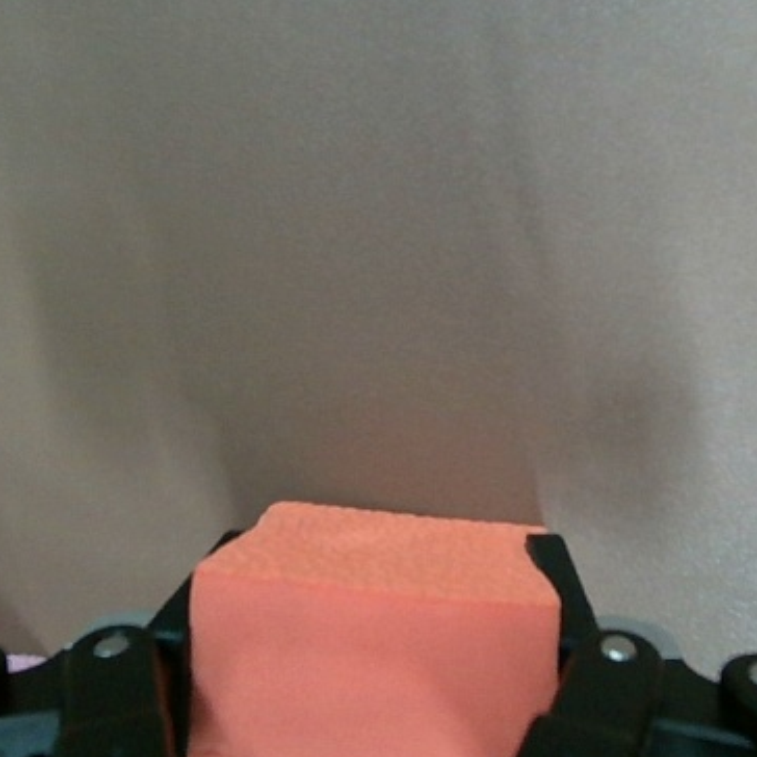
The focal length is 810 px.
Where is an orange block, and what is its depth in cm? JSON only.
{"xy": [375, 647], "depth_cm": 11.8}
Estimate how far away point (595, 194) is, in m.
0.17
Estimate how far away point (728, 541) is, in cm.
16.5
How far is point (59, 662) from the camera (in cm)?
11.7
